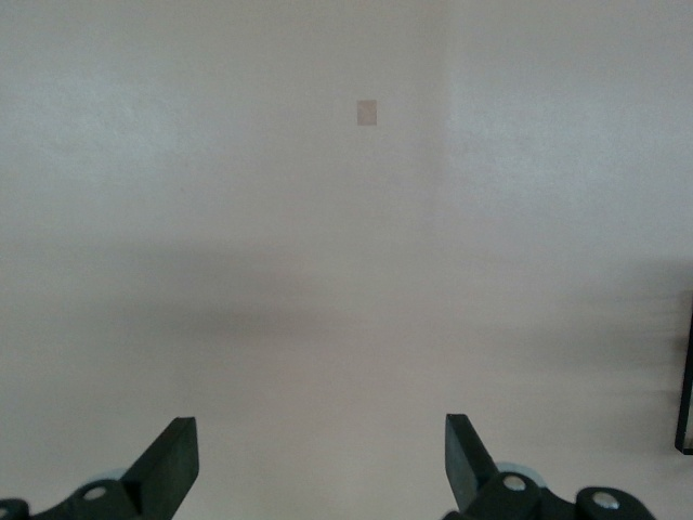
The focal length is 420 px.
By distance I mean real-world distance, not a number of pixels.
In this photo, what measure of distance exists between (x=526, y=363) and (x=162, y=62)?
1.981ft

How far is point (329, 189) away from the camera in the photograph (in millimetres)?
530

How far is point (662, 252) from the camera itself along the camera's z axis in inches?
20.84

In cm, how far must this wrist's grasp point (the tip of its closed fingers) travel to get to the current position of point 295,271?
39.4

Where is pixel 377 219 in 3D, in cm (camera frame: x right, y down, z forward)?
(3.5, -5.8, 53.4)

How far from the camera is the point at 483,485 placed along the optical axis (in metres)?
0.110

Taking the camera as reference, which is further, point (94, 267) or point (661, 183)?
point (94, 267)

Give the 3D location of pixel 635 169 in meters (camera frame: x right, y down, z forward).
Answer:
(0.352, -0.117, 0.513)

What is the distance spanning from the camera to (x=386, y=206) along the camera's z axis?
0.531 m

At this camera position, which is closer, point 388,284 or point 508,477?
point 508,477

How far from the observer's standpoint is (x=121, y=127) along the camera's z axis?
1.723 ft

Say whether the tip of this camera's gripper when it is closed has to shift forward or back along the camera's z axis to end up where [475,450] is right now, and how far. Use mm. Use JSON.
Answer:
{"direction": "back", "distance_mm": 43}

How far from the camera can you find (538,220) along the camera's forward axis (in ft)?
1.730

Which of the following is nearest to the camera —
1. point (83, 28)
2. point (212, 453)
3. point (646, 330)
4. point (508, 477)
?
point (508, 477)

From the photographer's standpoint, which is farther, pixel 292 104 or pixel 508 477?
pixel 292 104

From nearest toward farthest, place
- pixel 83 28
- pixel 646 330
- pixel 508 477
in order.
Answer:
pixel 508 477 < pixel 83 28 < pixel 646 330

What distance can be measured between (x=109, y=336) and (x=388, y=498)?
0.455 m

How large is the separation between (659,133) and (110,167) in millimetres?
684

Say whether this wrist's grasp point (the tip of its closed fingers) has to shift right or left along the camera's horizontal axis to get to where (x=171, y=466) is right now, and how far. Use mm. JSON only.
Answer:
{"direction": "left", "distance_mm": 45}

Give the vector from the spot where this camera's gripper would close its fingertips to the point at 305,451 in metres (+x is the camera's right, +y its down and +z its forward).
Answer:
(-0.052, 0.202, 0.429)

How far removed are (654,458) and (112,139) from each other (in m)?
0.843

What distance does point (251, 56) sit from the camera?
1.660ft

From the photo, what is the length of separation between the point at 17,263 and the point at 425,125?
56.7 centimetres

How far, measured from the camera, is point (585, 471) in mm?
584

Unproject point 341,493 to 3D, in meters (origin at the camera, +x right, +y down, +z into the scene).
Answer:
(-0.012, 0.330, 0.602)

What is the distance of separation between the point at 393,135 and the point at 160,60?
300mm

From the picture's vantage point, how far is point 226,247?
54.7 centimetres
